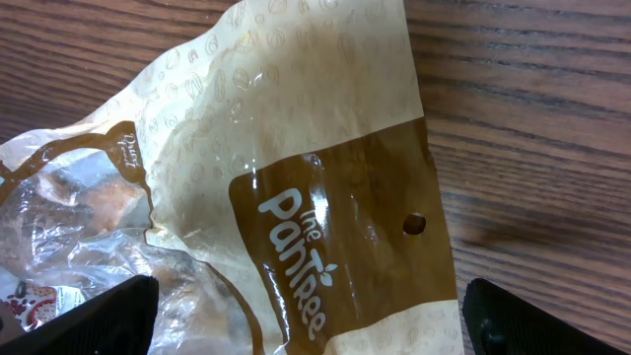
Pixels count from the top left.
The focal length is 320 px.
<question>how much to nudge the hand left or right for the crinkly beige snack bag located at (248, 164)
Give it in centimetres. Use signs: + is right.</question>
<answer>-1.8</answer>
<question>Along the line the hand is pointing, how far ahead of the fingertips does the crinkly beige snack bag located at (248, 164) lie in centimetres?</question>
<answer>1.0</answer>
